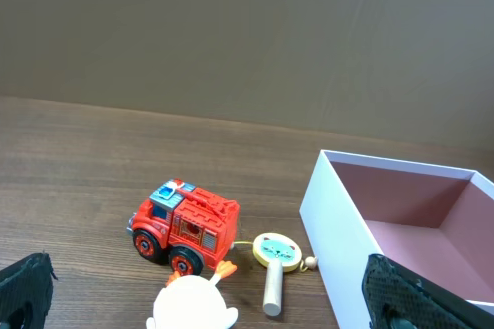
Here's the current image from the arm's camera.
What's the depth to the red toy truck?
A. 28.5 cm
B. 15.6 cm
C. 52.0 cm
A
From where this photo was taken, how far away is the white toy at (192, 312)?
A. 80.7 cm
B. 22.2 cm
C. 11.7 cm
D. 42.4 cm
B
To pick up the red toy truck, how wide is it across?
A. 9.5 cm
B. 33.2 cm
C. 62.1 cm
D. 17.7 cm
A
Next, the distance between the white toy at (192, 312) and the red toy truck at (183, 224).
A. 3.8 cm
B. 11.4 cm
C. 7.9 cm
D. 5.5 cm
C
